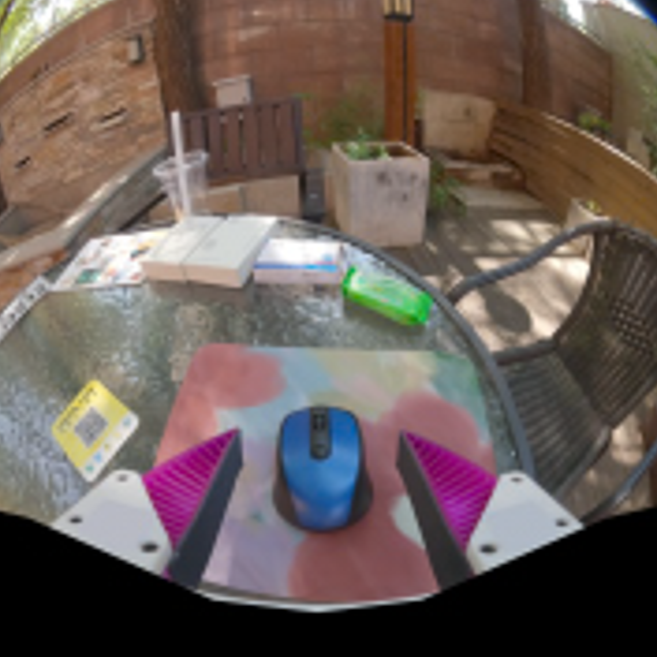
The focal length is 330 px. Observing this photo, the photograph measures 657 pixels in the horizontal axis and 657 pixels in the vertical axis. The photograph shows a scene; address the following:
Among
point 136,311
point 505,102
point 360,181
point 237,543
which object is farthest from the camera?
point 505,102

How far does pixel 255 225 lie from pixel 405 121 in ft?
6.014

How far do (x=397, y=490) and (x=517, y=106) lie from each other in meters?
3.384

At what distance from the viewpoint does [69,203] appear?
253.0 centimetres

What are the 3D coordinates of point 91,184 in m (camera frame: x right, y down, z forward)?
(-2.477, -1.486, 2.479)

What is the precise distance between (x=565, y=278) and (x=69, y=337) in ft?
7.171

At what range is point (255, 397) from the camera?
0.258 meters

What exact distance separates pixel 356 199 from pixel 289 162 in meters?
0.593

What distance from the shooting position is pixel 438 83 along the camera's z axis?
2444 mm

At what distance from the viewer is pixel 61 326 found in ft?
1.058

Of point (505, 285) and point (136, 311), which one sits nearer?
point (136, 311)

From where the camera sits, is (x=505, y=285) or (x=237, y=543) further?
(x=505, y=285)

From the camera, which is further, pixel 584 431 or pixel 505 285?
pixel 505 285

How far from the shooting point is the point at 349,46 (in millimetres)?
2151

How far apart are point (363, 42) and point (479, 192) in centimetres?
178.6

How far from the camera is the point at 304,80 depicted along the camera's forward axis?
237.2 cm

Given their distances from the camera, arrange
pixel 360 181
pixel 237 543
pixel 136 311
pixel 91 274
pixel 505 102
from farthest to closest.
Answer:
pixel 505 102 → pixel 360 181 → pixel 91 274 → pixel 136 311 → pixel 237 543

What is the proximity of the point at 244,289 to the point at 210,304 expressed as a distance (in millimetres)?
42

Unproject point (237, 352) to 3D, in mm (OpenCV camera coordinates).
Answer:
(-84, 23, 292)

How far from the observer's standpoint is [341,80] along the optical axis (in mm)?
2406

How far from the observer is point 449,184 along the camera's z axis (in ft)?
8.052

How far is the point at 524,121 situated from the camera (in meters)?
2.110

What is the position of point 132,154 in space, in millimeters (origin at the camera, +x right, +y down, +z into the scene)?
(-1894, -1672, 2403)
